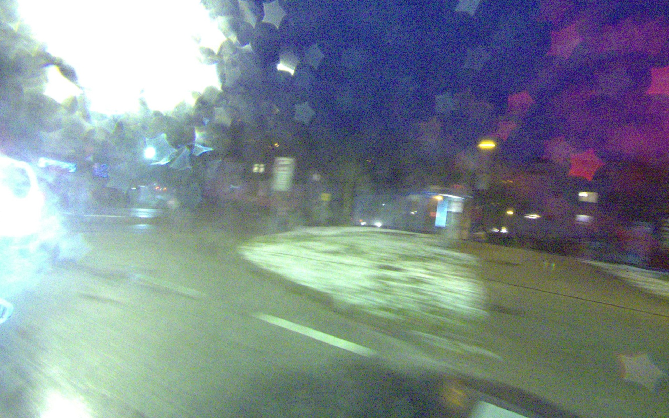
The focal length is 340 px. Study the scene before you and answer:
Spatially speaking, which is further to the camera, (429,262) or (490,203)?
(490,203)

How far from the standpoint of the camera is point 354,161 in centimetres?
2968

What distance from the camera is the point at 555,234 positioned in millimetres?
42941

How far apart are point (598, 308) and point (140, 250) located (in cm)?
1175

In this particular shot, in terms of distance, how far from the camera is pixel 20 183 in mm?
5910

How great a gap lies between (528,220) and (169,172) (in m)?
59.3

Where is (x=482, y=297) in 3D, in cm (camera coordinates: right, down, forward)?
(312, 164, 734)

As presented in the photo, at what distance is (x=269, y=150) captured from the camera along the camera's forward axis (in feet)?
51.9

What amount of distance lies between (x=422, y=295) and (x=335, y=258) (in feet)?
13.2

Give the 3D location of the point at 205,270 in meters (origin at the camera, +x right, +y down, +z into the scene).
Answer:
(-3.21, 1.22, 8.42)

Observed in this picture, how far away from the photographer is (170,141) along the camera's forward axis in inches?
2516

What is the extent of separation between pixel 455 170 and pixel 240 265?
74.5 m

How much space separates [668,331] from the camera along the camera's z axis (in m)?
6.04

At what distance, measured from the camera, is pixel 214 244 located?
14.1 metres

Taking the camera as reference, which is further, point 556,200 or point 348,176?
point 556,200

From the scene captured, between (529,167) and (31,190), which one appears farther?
(529,167)

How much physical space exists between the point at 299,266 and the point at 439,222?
37.3 feet

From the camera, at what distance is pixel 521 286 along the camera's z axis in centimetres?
882

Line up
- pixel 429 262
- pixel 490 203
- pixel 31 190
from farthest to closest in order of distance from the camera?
pixel 490 203 → pixel 429 262 → pixel 31 190

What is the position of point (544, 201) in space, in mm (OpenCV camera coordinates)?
(26453, -2040, 43653)

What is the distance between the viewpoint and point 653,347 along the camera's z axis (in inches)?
206

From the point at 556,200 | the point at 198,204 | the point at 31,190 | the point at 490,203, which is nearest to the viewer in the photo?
the point at 31,190

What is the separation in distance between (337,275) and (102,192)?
1279 inches
